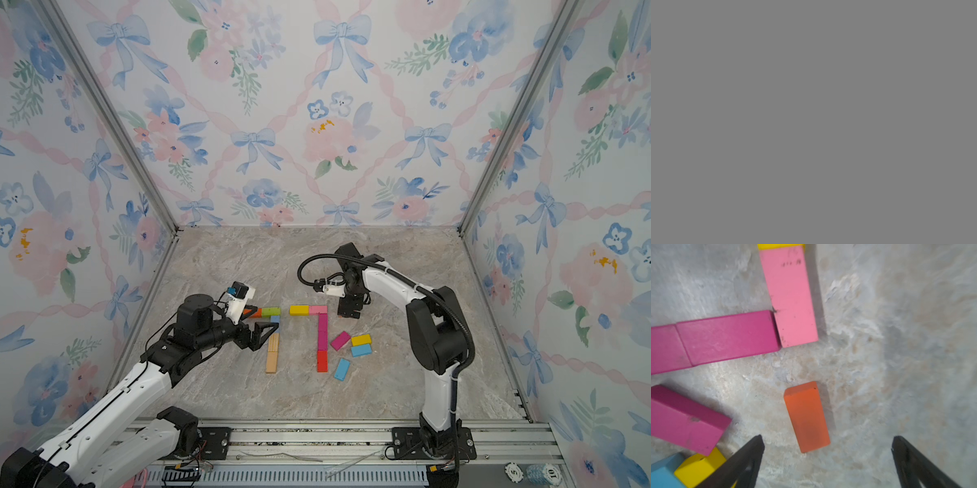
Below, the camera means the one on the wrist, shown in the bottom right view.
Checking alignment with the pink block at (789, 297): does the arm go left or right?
Hmm, left.
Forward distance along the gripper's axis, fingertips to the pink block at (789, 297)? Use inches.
1.7 inches.
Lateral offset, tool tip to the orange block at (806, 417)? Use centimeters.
Close to 2.2 centimeters left.
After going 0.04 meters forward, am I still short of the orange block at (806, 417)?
No.
